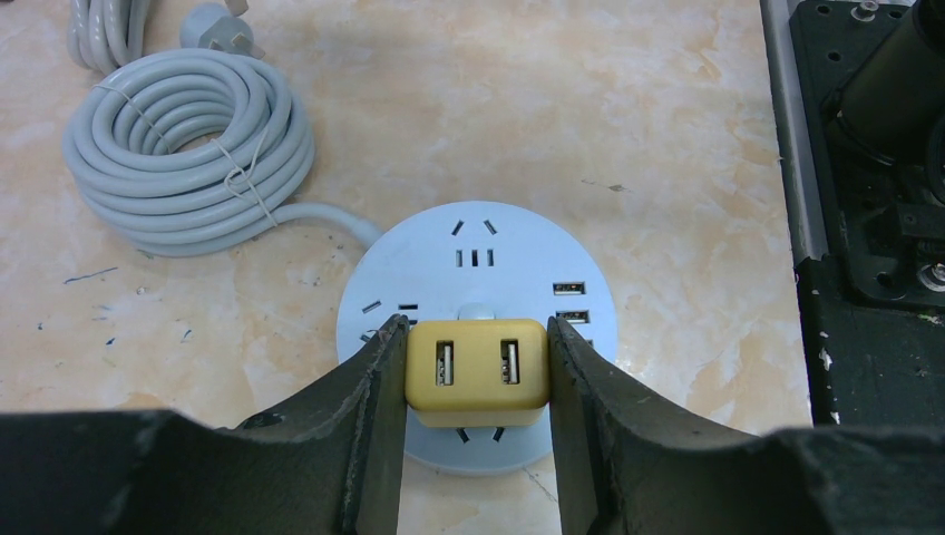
In this shot, the vertical image direction of the white power strip with respect to the yellow adapter is up.
Compared with the white power strip, the yellow adapter is, in distance from the camera, closer.
